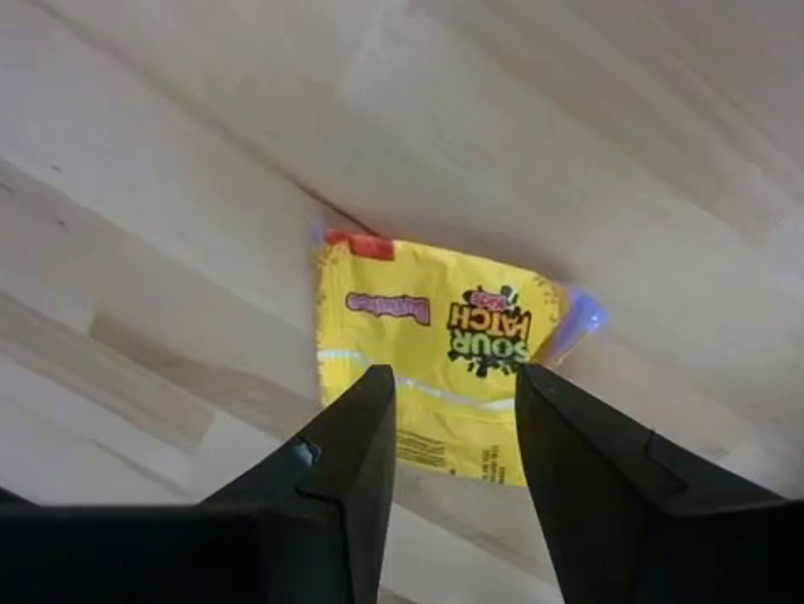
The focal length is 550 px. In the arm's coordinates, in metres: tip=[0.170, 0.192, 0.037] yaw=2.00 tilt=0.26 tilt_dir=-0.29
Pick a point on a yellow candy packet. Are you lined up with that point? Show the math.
Yellow candy packet: pixel (437, 338)
Where the gripper would land: (481, 316)
Offset right in the image ≈ -0.010 m
Offset up in the image ≈ -0.008 m
Image right, in the arm's axes = (cos(yaw), sin(yaw)) = (cos(2.00), sin(2.00)) = (-0.416, 0.909)
Image up, in the arm's axes = (-sin(yaw), cos(yaw)) = (-0.909, -0.416)
Move = offset right × image right + offset up × image up = -0.010 × (-0.416, 0.909) + (-0.008) × (-0.909, -0.416) = (0.011, -0.006) m
Target = tip + move = (0.170, 0.192) + (0.011, -0.006) = (0.181, 0.186) m
Distance to move = √(0.011² + (-0.006)²) = 0.013 m
Lined up (within 0.02 m)? 0.013 < 0.02, so yes
